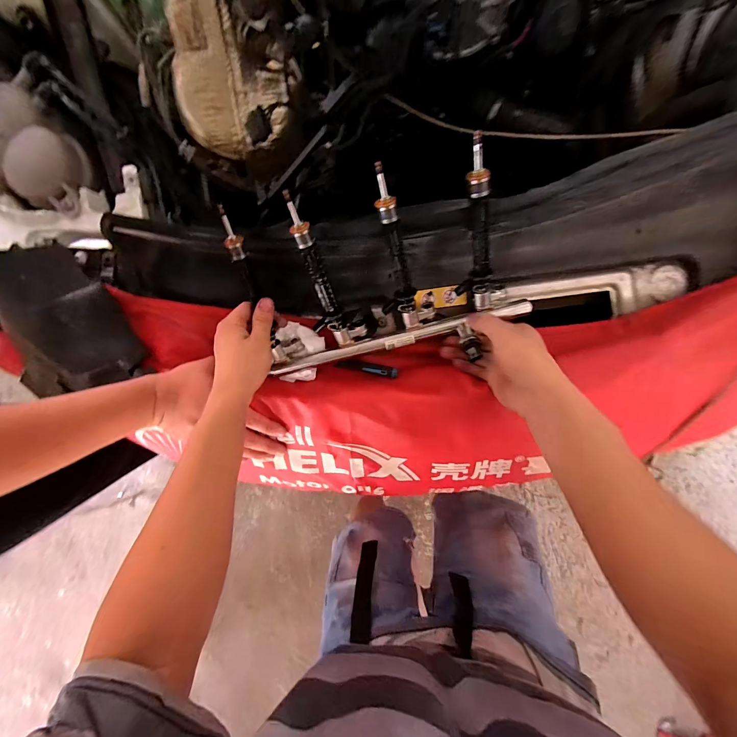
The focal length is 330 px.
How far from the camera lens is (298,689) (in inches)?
9.43

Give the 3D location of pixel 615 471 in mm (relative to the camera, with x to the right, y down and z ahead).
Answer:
(201, 84, 268)

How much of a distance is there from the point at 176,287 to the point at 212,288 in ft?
0.155

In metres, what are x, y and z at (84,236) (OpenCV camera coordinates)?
(-0.414, -0.193, 0.481)

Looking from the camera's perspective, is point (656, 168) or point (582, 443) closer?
point (582, 443)

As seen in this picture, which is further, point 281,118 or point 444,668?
point 281,118

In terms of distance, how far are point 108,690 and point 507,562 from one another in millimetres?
570

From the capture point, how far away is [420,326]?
0.422 meters

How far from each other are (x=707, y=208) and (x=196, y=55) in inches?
24.50

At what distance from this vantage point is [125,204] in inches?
17.64

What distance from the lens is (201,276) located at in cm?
47.0

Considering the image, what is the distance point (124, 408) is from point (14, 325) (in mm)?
198

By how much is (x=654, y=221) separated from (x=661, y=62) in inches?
16.58

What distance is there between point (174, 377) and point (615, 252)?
22.62 inches

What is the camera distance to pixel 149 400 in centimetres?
41.1

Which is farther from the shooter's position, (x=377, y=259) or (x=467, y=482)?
(x=467, y=482)

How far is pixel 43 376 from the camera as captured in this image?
1.522ft

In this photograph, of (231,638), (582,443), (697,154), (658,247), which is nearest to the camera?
(582,443)

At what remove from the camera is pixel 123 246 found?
0.417 meters

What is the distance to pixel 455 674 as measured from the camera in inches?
10.60

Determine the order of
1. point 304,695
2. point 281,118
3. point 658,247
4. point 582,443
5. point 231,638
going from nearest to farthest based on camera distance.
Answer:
1. point 304,695
2. point 582,443
3. point 658,247
4. point 281,118
5. point 231,638

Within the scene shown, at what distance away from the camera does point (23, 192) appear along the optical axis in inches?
18.10

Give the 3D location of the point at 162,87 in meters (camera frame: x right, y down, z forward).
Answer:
(-0.280, -0.382, 0.448)
